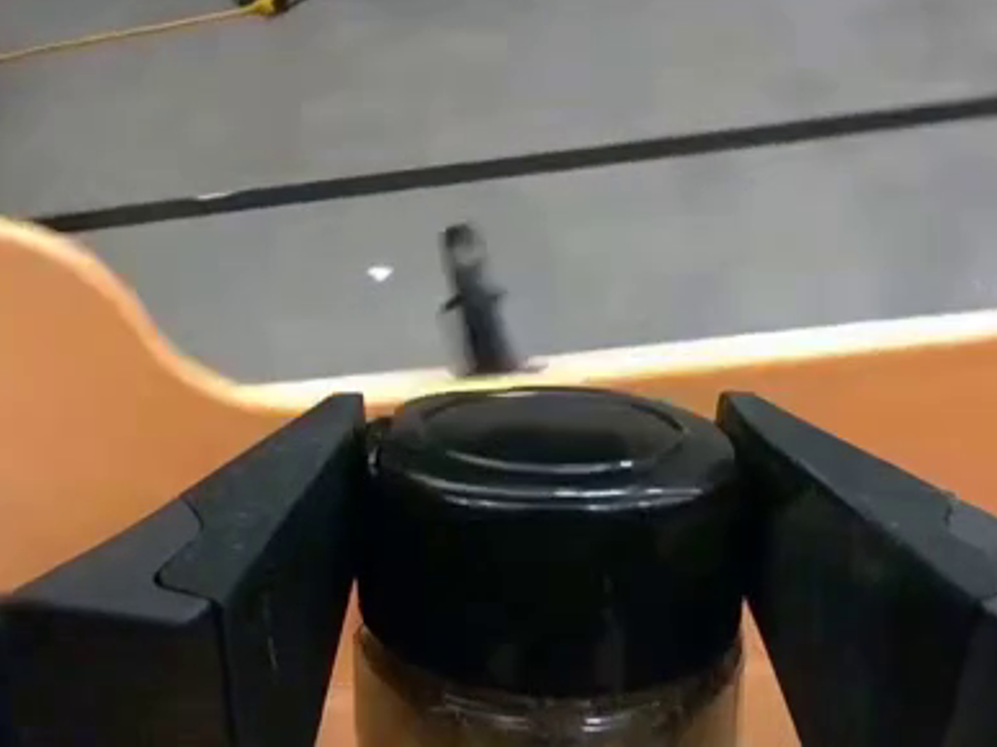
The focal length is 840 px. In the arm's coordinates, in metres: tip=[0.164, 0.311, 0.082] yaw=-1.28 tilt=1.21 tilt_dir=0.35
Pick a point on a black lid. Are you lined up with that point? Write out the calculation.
Black lid: pixel (392, 521)
Going straight down, the gripper lands at: (549, 436)
Offset right in the picture: about -0.017 m
Offset up in the picture: about -0.019 m
Picture right, in the arm's axes = (cos(yaw), sin(yaw)) = (cos(-1.28), sin(-1.28)) = (0.287, -0.958)
Picture up, in the arm's axes = (-sin(yaw), cos(yaw)) = (0.958, 0.287)
Move = offset right * picture right + offset up * picture up = -0.017 * (0.287, -0.958) + (-0.019) * (0.958, 0.287) = (-0.023, 0.011) m
Target = tip + move = (0.164, 0.311) + (-0.023, 0.011) = (0.141, 0.322) m
Distance to move = sqrt((-0.023)^2 + 0.011^2) = 0.025 m
Lined up (within 0.02 m)? 0.025 >= 0.02, so no
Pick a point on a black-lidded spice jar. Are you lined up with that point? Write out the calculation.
Black-lidded spice jar: pixel (539, 555)
Going straight down, the gripper lands at: (549, 436)
Offset right in the picture: about -0.002 m
Offset up in the picture: about -0.024 m
Picture right, in the arm's axes = (cos(yaw), sin(yaw)) = (cos(-1.28), sin(-1.28)) = (0.287, -0.958)
Picture up, in the arm's axes = (-sin(yaw), cos(yaw)) = (0.958, 0.287)
Move = offset right * picture right + offset up * picture up = -0.002 * (0.287, -0.958) + (-0.024) * (0.958, 0.287) = (-0.024, -0.005) m
Target = tip + move = (0.164, 0.311) + (-0.024, -0.005) = (0.140, 0.306) m
Distance to move = sqrt((-0.024)^2 + (-0.005)^2) = 0.025 m
Lined up (within 0.02 m)? 0.025 >= 0.02, so no
